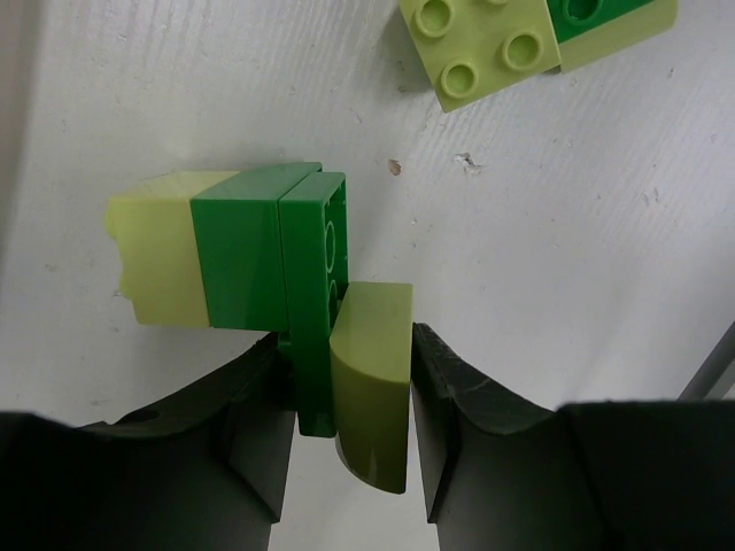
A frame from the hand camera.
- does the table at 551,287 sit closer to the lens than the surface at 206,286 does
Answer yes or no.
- no
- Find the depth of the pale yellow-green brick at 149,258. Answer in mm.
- 102 millimeters
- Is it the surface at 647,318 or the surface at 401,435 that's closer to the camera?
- the surface at 401,435
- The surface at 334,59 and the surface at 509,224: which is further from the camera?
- the surface at 509,224
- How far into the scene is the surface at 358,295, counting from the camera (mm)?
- 127 millimeters
